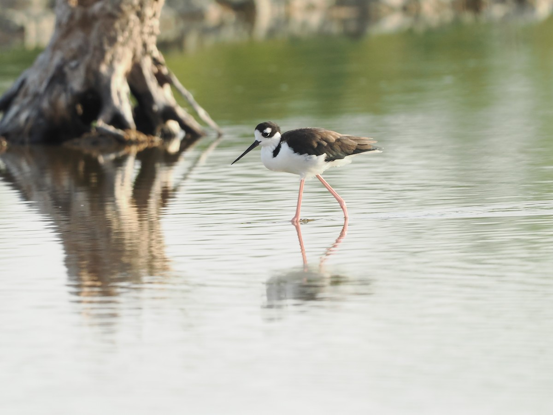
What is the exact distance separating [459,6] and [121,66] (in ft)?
146

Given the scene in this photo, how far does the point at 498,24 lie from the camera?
46.9 meters

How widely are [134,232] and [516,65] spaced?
21379 mm

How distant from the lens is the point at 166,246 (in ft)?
33.4

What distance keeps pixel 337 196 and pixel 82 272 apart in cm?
305

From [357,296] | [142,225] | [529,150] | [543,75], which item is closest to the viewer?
[357,296]

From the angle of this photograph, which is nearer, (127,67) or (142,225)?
(142,225)

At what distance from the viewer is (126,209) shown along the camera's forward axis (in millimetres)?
12602

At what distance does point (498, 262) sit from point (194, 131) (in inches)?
478

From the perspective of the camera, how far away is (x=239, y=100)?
25953mm

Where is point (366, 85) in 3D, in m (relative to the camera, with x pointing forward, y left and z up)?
(27.86, -2.05, 2.78)

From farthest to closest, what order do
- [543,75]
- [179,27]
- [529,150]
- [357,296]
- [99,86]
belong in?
[179,27] > [543,75] > [99,86] > [529,150] > [357,296]

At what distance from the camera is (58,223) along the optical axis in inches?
464

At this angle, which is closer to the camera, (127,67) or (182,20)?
(127,67)

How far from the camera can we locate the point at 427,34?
43188mm

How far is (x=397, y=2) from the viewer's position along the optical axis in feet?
197

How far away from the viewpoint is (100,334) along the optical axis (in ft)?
24.1

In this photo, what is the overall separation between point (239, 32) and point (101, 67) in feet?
98.7

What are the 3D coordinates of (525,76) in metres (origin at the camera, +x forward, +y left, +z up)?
(27.89, -5.70, 3.00)

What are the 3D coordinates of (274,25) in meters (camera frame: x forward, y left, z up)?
(53.06, 0.09, 7.93)

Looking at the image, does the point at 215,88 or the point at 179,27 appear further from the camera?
the point at 179,27

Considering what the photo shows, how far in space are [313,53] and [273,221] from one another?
26.6 metres

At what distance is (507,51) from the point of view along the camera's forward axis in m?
34.8
